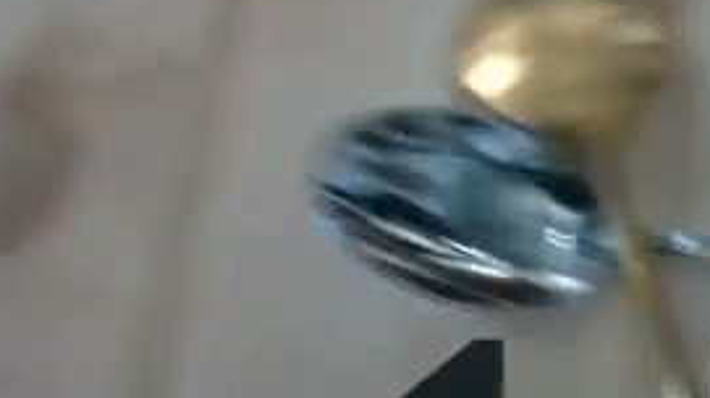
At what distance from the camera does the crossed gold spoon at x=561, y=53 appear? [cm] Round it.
15 cm.
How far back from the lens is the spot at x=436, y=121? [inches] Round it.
6 in.
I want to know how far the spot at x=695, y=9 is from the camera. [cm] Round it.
16 cm.
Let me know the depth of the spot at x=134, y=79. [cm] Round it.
16 cm.
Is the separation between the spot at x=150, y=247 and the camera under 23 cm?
Yes.
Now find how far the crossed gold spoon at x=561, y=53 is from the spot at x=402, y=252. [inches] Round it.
2 in.
